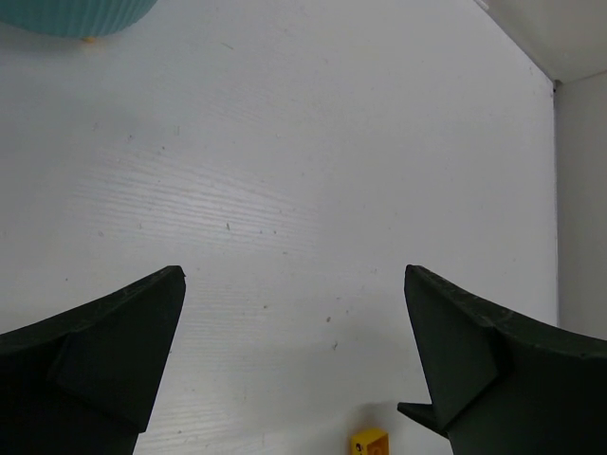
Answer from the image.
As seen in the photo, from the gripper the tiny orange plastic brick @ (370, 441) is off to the right.
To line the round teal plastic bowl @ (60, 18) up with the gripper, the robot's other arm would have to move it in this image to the right.
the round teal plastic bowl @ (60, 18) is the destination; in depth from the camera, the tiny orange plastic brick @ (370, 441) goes closer
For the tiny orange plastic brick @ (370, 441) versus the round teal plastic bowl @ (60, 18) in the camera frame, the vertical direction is down.
